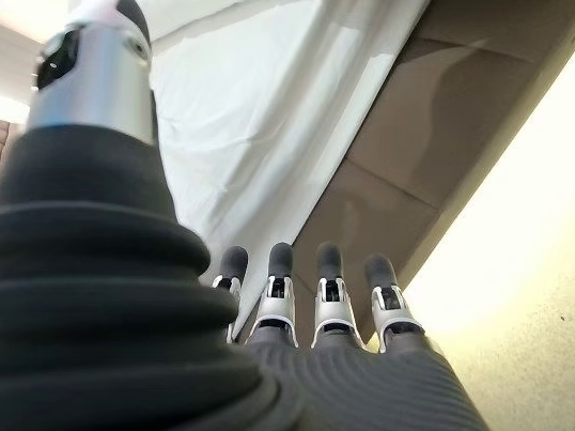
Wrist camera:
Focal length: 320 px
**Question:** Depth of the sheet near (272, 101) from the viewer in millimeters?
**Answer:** 466 millimetres.

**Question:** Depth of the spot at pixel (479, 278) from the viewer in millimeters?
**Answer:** 559 millimetres.

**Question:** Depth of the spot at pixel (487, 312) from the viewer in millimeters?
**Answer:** 541 millimetres.

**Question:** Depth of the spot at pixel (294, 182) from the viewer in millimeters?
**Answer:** 535 millimetres.

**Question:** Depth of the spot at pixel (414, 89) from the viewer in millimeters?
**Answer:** 482 millimetres.

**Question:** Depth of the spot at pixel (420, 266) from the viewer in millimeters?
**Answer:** 500 millimetres.

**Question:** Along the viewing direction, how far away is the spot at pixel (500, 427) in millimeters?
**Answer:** 490 millimetres.

